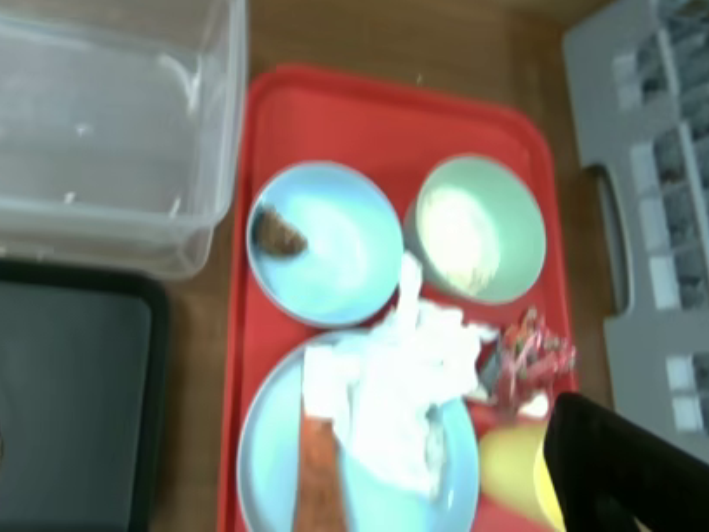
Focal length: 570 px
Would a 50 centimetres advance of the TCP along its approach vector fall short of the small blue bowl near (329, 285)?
No

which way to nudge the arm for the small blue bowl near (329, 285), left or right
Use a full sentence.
For alignment with the small blue bowl near (329, 285), the direction of travel is right.

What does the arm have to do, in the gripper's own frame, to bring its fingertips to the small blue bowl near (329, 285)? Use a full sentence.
In the end effector's own frame, reaching the small blue bowl near (329, 285) takes a move of 4.1 centimetres to the right, 16.9 centimetres down and 30.5 centimetres forward.

